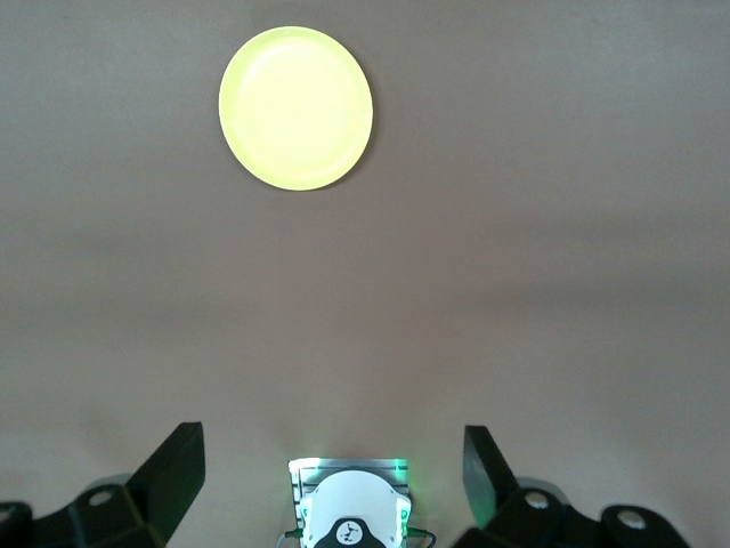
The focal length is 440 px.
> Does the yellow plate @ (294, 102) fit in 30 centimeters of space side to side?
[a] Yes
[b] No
a
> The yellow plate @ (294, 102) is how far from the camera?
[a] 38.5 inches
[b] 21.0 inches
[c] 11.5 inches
b
